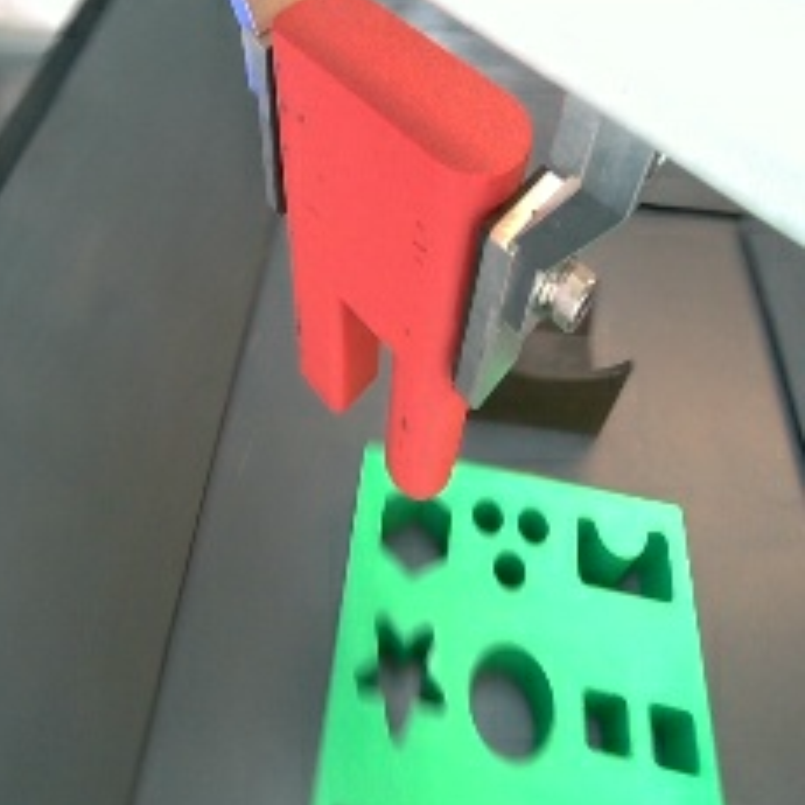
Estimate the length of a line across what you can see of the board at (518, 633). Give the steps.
Physical size ≈ 23.3 cm
Edges: (337, 633), (698, 633)
Apparent size = 698 - 337 = 361 px
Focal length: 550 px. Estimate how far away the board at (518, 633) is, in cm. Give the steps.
Distance = focal length * physical size / apparent size = 550 * 23.3 / 361 = 35.5 cm
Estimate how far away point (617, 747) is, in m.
0.337
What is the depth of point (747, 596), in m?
0.407
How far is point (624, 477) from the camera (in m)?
0.453
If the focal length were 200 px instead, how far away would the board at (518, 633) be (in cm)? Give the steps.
Distance = focal length * physical size / apparent size = 200 * 23.3 / 361 = 12.9 cm
